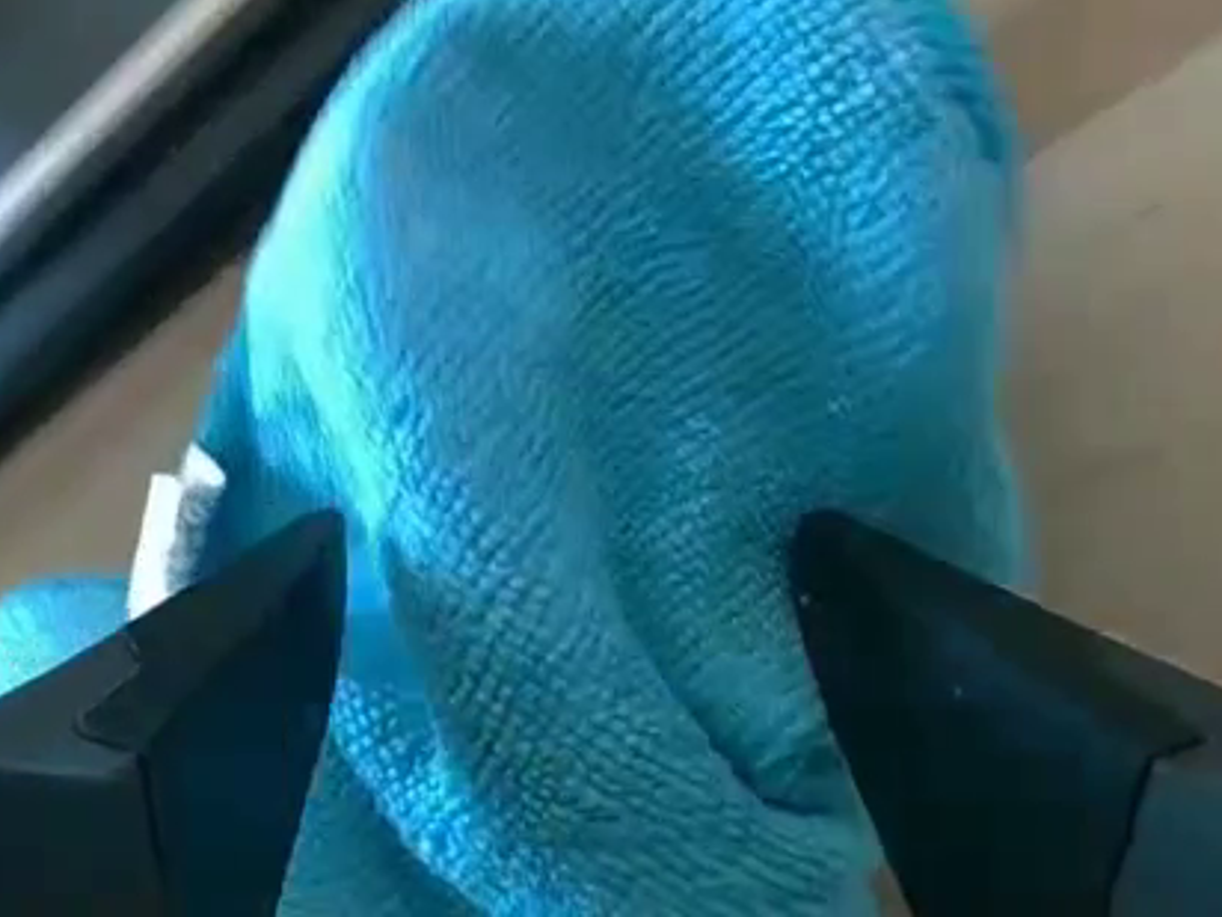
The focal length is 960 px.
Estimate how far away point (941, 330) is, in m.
0.09
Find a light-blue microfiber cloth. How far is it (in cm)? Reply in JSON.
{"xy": [651, 295], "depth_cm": 9.5}
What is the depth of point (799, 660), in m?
0.09
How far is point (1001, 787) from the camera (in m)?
0.07
